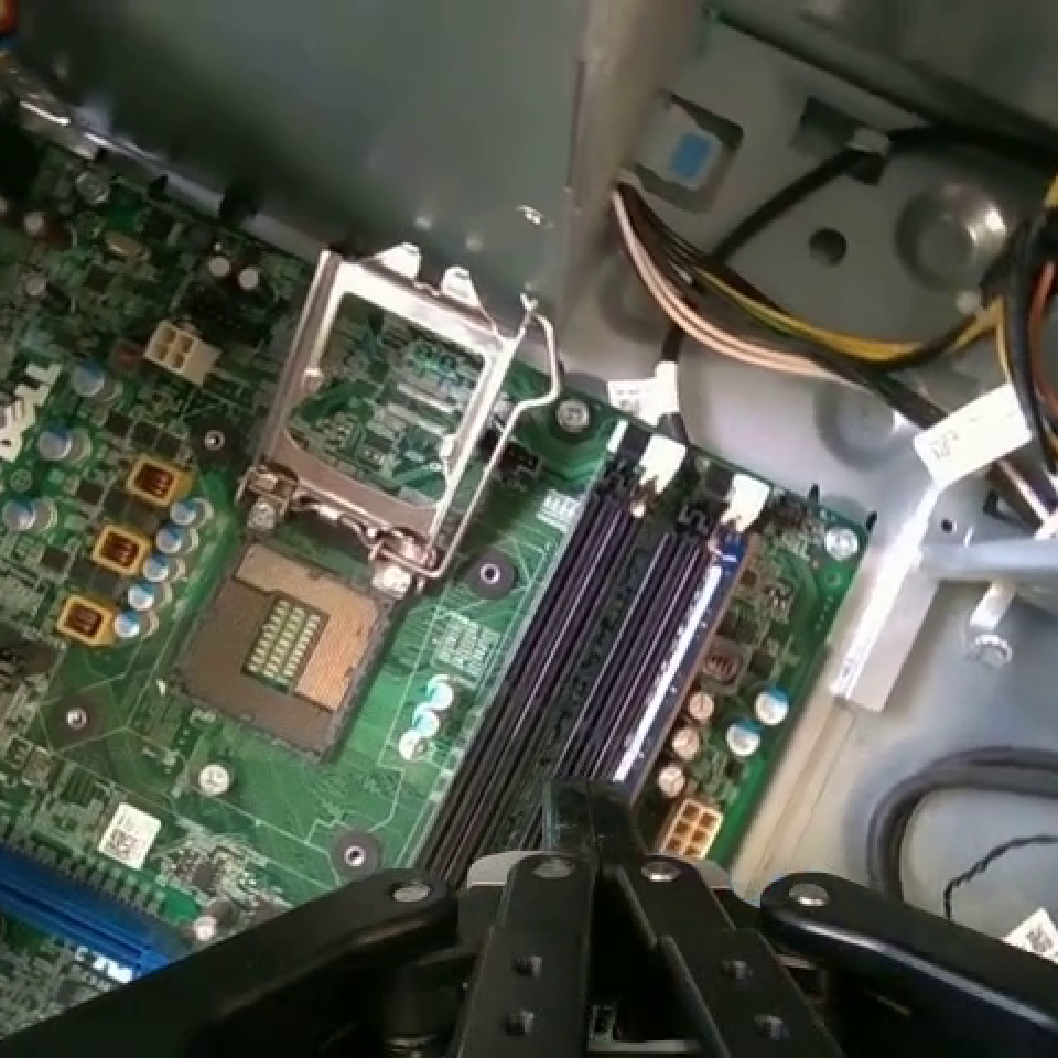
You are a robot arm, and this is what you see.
(1) After a horizontal flip (left swapped with right), which half of the image would the empty square processor socket at (294, 638) be in, left or right?
Solution: Right
(2) Split the photo with one vertical cut so the ram at (684, 638) and the empty square processor socket at (294, 638) land in different parts: is the ram at (684, 638) in the right or left part?
Solution: Right
